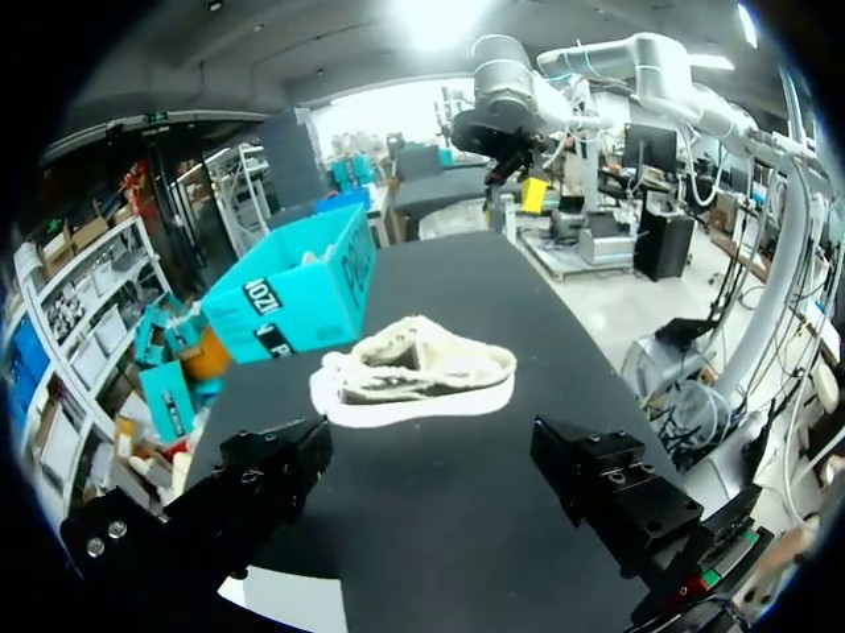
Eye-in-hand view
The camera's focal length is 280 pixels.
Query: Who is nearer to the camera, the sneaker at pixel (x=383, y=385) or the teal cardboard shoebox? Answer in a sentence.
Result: Pretty sure it's the sneaker.
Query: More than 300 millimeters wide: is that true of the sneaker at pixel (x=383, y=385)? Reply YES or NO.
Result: NO
